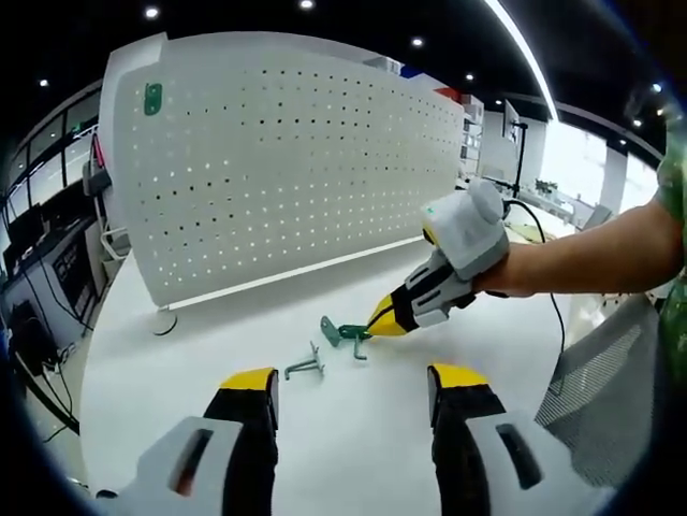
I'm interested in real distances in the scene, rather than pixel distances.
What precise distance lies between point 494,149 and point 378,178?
555.2cm

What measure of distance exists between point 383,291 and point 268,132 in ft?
0.981

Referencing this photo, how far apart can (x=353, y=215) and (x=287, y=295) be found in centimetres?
18.5

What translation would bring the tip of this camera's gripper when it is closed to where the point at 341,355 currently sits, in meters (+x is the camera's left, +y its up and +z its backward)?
(0.007, -0.058, -0.129)

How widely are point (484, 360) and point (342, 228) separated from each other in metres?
0.319

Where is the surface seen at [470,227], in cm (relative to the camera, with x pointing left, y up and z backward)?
(-9.9, 2.9, -16.6)

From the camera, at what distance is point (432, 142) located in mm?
434

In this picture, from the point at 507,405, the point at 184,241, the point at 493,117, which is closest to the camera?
the point at 507,405

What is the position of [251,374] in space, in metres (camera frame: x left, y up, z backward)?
(0.046, -0.052, -0.091)

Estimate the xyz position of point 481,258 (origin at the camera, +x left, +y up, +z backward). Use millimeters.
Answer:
(-114, 4, -173)

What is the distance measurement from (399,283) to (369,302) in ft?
0.256

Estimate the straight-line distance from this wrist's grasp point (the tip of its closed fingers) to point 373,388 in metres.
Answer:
0.126

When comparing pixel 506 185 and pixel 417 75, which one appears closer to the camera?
pixel 506 185

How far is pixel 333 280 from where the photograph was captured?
15.33 inches

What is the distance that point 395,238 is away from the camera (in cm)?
50.6

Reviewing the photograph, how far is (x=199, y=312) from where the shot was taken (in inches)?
11.35

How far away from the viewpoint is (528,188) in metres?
2.511

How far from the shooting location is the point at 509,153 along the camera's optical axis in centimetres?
379.7

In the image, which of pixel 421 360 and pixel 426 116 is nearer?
pixel 421 360

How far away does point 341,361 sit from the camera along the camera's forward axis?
24.5 cm

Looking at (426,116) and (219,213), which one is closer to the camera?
(219,213)

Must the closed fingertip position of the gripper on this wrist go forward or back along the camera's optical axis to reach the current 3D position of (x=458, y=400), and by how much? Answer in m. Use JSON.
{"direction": "back", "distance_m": 0.052}

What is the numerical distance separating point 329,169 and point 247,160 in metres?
0.131

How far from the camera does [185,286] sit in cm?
28.4

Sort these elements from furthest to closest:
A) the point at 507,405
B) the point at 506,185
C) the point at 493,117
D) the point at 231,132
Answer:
the point at 493,117
the point at 506,185
the point at 231,132
the point at 507,405

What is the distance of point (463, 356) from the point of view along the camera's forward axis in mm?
249

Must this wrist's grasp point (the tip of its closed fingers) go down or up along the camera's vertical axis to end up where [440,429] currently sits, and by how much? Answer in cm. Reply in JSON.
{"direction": "down", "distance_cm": 1.6}
